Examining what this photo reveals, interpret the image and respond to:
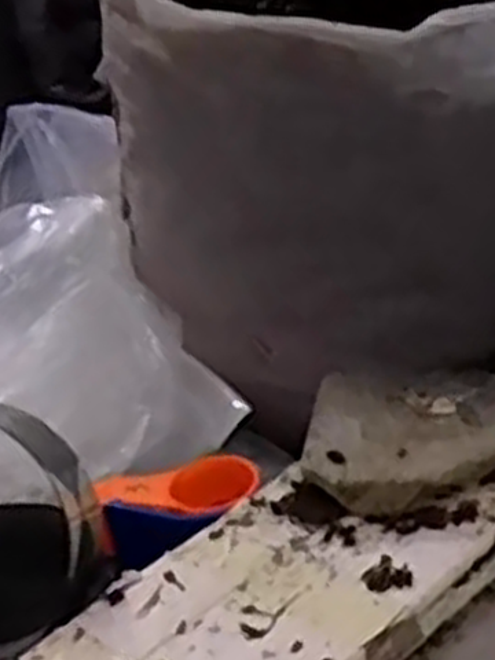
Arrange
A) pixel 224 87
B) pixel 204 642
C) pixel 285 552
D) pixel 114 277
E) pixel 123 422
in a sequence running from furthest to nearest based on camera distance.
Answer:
pixel 114 277 > pixel 123 422 > pixel 224 87 > pixel 285 552 > pixel 204 642

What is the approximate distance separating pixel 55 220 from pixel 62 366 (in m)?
0.19

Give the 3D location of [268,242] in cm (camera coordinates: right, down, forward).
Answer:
(2.0, -7.9, 102.7)

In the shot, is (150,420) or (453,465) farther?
(150,420)

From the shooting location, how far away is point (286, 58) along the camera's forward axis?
892 mm

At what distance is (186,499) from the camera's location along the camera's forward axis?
0.97 metres

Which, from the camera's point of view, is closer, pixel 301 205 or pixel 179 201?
pixel 301 205

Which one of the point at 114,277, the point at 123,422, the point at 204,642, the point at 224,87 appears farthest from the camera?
the point at 114,277

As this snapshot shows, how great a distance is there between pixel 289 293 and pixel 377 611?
428 millimetres

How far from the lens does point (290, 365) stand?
1.07 meters

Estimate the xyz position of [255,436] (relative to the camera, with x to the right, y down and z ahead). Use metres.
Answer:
(0.007, 0.107, 1.106)

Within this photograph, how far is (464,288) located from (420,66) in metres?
0.20

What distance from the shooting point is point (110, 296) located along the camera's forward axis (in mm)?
1139

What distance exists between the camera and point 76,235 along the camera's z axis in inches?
47.45

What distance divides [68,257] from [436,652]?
0.64m

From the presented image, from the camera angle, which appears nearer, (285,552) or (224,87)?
(285,552)

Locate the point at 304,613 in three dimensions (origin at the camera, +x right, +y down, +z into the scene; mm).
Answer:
(35, 180, 685)

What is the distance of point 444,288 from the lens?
38.64 inches

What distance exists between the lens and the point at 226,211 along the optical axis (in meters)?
1.05

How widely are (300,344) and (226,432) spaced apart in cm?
11.2

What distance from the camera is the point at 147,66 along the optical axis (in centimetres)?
99.8

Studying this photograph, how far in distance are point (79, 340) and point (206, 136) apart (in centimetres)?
23.7

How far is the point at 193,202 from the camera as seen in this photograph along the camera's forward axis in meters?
1.08
